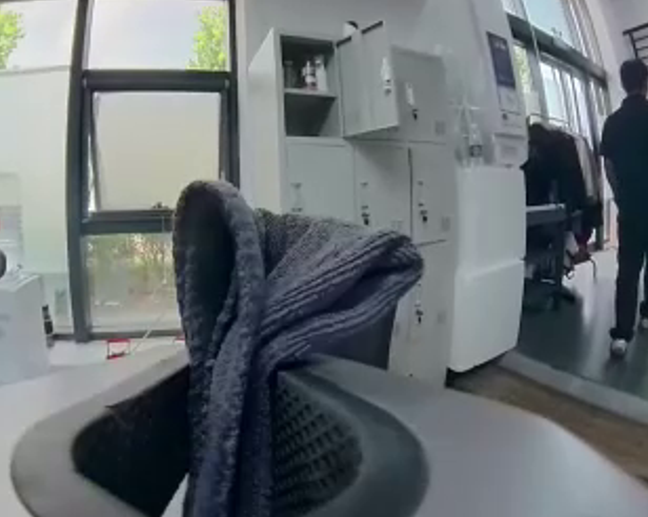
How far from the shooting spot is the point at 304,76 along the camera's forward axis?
50.21 inches

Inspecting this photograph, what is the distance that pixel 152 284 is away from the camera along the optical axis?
1768 millimetres

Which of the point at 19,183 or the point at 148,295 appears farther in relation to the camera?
the point at 148,295

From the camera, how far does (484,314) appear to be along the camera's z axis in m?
1.732

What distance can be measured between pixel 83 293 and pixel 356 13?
2439 mm

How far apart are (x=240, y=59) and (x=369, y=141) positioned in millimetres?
938

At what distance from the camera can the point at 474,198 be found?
1.640m

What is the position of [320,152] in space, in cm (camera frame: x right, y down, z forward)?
(-0.1, -41.5, 123.4)

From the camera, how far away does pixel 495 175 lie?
168.3cm

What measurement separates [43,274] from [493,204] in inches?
100.36

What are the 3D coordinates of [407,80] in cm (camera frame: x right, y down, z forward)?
(43.1, -80.7, 139.4)

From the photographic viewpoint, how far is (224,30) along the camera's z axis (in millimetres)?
1658

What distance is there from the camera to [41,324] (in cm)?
115.5

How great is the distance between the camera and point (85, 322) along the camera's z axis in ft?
5.009

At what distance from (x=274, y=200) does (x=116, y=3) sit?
1729 mm

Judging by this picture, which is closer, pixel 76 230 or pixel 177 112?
pixel 76 230

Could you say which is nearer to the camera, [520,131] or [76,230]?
[76,230]

